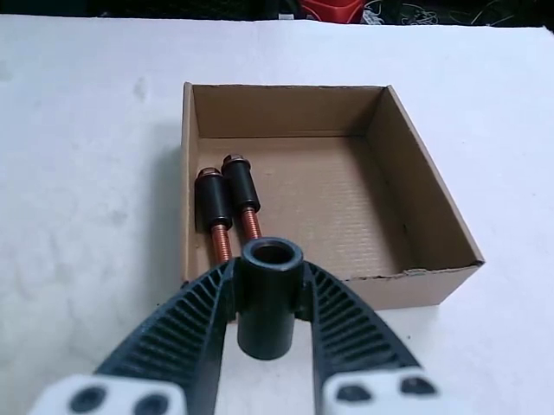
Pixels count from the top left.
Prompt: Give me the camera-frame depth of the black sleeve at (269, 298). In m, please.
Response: 0.125 metres

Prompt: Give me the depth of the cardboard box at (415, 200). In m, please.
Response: 0.257 metres

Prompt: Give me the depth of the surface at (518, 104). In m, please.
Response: 0.380 metres

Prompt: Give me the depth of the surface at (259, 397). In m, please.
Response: 0.198 metres

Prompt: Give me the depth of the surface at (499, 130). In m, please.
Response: 0.350 metres

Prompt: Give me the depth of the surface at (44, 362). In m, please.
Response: 0.198 metres

